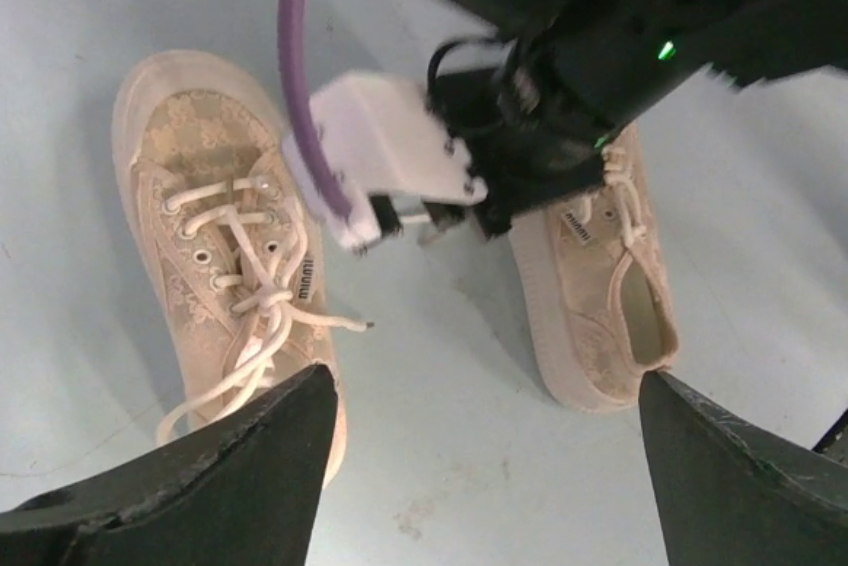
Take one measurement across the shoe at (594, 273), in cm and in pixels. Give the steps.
Physical size ~ 9.1 cm
Opposite edges: (523, 288), (661, 260)
Size in pixels = sqrt((661 - 523)**2 + (288 - 260)**2) = 141 px
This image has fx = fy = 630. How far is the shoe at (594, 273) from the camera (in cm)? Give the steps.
Depth = focal length * physical size / size in pixels = 630 * 9.1 / 141 = 40.7 cm
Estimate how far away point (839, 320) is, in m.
0.537
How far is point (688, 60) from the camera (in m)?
0.196
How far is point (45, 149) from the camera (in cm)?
33.8
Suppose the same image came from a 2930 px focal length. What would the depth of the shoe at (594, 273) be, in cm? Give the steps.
Depth = focal length * physical size / size in pixels = 2930 * 9.1 / 141 = 189.1 cm
